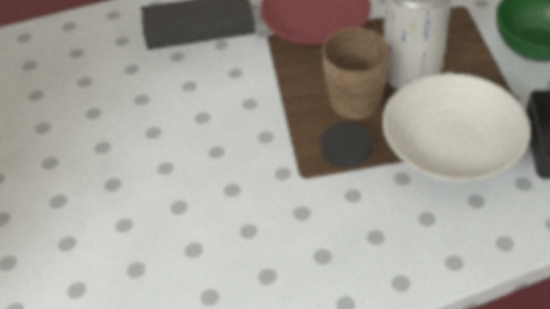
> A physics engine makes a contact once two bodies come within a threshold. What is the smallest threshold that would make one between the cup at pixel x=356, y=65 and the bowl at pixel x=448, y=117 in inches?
0.6
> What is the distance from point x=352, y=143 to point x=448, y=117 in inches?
4.4
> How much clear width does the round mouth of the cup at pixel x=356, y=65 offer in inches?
2.6
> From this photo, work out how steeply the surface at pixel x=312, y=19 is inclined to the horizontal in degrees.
0
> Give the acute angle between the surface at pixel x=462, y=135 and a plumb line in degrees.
90
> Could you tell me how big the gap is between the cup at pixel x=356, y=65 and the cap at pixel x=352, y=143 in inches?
0.5
